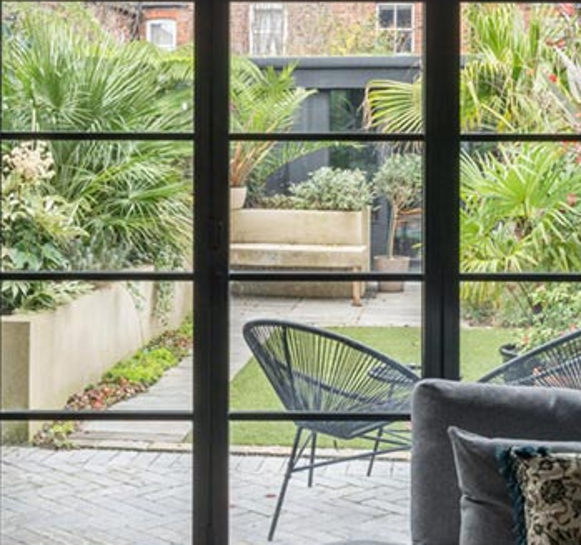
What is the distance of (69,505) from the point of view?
13.5ft

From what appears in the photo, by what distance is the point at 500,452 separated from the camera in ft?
10.0

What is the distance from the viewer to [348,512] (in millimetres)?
3995

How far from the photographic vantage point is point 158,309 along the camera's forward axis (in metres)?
4.02

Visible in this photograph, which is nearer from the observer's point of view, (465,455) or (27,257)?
(465,455)

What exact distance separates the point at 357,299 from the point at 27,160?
1294mm

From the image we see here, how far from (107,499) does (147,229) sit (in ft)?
3.27

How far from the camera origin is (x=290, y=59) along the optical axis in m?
3.90

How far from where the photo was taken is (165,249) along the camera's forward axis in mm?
3999

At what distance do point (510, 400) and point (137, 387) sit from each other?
57.0 inches

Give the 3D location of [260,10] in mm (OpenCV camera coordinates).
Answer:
(-108, -949, 3900)

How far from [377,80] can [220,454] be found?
146 centimetres

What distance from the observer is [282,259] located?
396cm

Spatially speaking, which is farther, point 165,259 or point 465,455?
point 165,259

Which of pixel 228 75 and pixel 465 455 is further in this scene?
pixel 228 75

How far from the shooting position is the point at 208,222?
3962mm

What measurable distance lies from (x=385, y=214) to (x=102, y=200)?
1.03 metres

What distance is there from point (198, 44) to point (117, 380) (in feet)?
4.12

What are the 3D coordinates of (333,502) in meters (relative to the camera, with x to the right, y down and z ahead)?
(0.16, 0.83, 4.01)

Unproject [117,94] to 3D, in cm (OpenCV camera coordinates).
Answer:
(-62, -65, 396)

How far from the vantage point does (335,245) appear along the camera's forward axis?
394 cm
